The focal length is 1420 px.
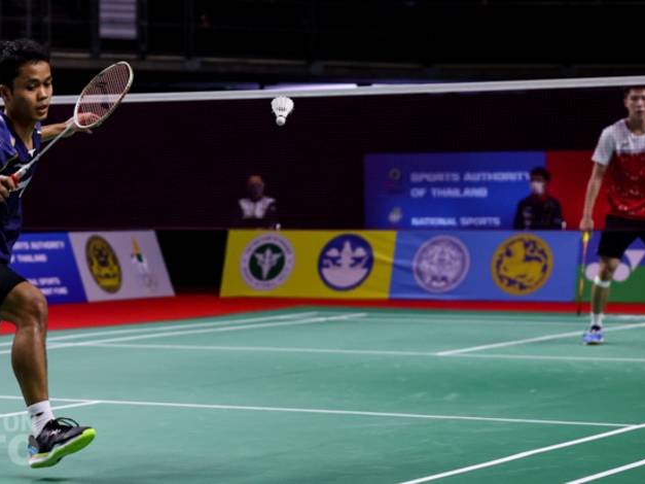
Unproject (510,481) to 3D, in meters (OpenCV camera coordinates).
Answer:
(0.82, 1.04, 6.18)

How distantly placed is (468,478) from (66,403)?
3.58m

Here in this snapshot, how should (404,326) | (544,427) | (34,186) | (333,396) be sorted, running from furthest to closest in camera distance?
(34,186) > (404,326) > (333,396) > (544,427)

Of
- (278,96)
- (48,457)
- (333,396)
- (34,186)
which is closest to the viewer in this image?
(48,457)

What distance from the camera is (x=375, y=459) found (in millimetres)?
6754

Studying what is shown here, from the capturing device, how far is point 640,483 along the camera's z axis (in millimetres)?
6123

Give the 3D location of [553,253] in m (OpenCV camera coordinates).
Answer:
(3.01, 0.15, 18.51)

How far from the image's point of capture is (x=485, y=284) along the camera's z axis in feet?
61.2

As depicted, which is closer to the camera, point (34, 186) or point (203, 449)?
point (203, 449)

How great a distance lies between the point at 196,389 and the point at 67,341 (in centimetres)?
431

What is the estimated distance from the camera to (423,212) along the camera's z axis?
2151 centimetres

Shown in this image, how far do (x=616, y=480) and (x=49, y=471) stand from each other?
101 inches

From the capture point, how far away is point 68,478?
6381mm

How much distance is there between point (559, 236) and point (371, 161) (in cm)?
432

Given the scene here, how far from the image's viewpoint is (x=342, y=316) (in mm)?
16635

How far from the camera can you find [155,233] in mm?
20948

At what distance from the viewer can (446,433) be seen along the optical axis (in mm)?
7588

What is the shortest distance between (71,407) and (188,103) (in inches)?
483

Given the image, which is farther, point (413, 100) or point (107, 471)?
point (413, 100)

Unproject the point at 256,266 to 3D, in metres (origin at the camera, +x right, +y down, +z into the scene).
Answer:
(-0.93, 0.34, 20.00)

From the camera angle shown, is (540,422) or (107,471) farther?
(540,422)

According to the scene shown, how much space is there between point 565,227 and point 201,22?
22.3ft

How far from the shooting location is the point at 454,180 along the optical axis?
21317mm
